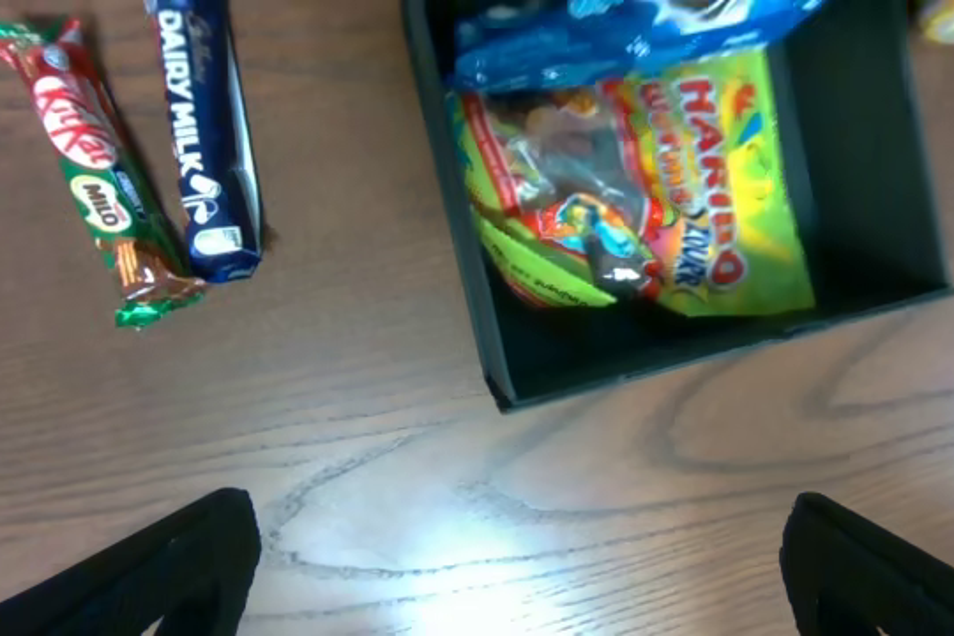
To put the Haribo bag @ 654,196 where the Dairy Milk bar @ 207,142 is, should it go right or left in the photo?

Left.

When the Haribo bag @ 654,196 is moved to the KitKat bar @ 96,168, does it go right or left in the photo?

Left.

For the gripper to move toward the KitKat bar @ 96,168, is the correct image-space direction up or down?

Up.

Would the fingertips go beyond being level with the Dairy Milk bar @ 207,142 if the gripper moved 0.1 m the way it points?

No.

